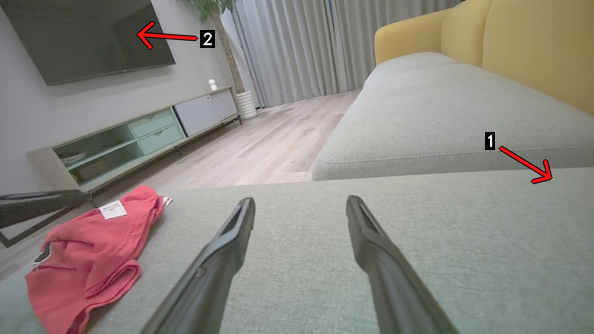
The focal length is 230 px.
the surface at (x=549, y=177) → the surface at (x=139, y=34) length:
2909 mm
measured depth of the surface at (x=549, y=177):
239 mm
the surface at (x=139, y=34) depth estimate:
2076 mm
